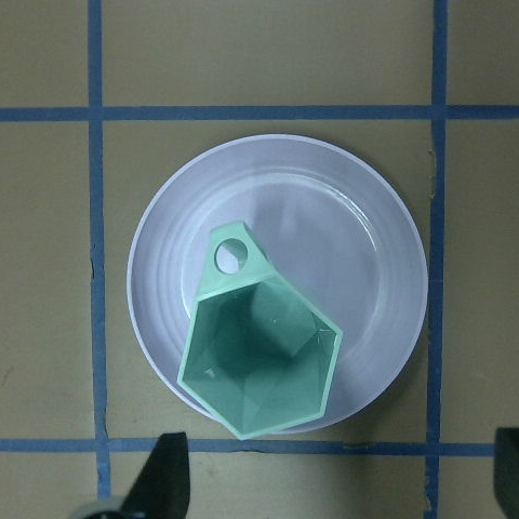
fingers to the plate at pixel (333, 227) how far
20.5 centimetres.
